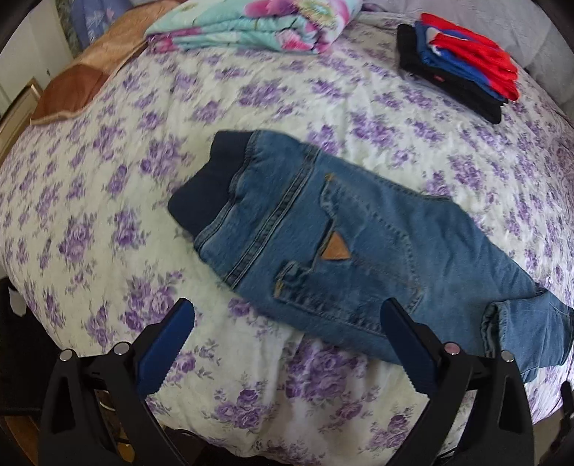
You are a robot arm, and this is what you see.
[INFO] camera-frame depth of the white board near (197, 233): No white board in this image.
